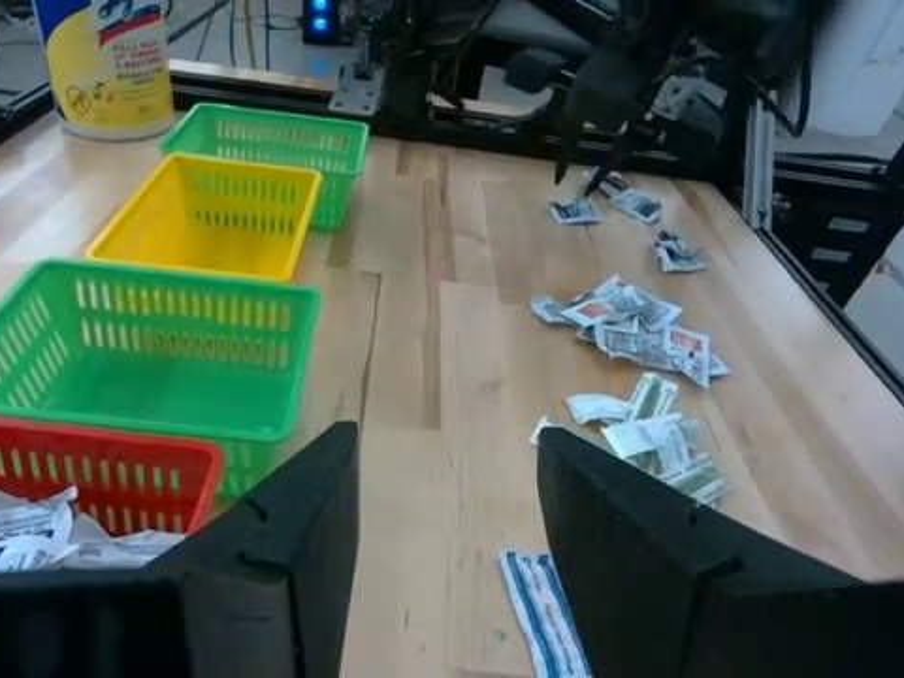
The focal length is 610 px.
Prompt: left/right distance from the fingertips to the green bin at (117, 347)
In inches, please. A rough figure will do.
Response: It comes to 7 in left.

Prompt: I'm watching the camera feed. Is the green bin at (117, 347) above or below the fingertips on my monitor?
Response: In the image, the green bin at (117, 347) is above the fingertips.

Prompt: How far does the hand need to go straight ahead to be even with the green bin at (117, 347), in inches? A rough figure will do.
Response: 9 in or so.

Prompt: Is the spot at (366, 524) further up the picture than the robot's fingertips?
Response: No.

